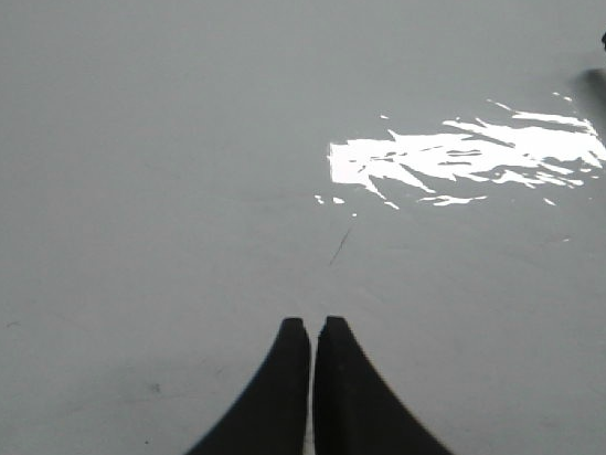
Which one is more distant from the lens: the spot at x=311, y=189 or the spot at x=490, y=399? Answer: Comparing the spot at x=311, y=189 with the spot at x=490, y=399, the object at greater depth is the spot at x=311, y=189.
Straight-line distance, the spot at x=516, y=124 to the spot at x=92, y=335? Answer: The straight-line distance between the spot at x=516, y=124 and the spot at x=92, y=335 is 0.192 metres.
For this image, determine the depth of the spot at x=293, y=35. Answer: From where the picture was taken, the spot at x=293, y=35 is about 0.250 metres away.
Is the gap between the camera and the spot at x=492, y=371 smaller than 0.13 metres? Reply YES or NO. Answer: NO.
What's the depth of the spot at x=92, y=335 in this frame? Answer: The spot at x=92, y=335 is at a depth of 0.202 metres.
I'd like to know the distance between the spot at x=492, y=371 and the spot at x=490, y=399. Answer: A straight line from the spot at x=492, y=371 to the spot at x=490, y=399 would be 0.009 metres long.
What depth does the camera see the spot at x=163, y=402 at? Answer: Judging by eye, the spot at x=163, y=402 is 0.192 metres from the camera.
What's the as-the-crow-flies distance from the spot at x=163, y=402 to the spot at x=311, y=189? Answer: The spot at x=311, y=189 lies at a distance from the spot at x=163, y=402 of about 0.096 metres.
